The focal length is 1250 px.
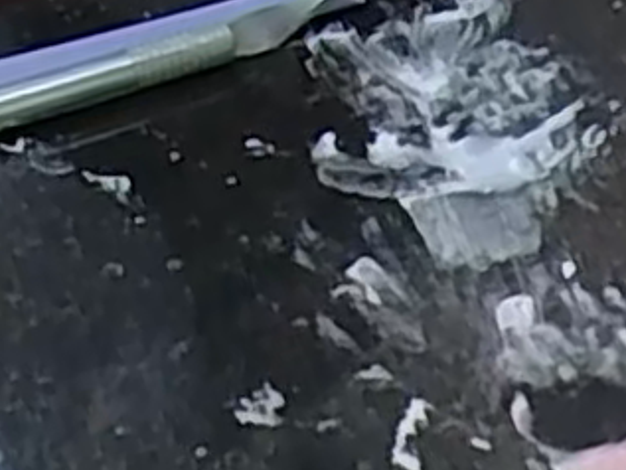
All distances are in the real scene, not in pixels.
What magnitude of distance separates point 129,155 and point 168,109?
14 millimetres

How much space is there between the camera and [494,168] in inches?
8.19

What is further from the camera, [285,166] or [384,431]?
[285,166]

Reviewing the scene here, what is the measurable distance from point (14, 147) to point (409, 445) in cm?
9.0

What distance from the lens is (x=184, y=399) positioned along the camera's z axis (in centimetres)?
17.6

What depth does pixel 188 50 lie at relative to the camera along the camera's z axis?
225 millimetres

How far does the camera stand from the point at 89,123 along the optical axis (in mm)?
219

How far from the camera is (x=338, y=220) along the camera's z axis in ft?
0.659

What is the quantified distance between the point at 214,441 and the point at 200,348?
16 mm

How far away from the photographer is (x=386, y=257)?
19.5 centimetres

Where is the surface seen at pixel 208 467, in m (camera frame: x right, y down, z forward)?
(-0.014, 0.031, 0.168)

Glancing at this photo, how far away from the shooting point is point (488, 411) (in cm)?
17.5

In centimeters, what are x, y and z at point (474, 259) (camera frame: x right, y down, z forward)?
(2.4, 0.4, 19.5)

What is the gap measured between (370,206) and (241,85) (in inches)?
1.52

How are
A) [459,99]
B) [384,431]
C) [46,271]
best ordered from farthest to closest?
[459,99], [46,271], [384,431]

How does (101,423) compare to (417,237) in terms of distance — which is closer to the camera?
(101,423)

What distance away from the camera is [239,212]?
0.204 meters

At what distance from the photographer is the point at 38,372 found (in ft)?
0.591

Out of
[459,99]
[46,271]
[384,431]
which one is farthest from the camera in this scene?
[459,99]

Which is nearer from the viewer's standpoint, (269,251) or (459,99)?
(269,251)

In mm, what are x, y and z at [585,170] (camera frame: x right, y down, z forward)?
(44, -11, 208)

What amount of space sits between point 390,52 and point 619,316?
0.070m

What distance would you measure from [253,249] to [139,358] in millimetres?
27
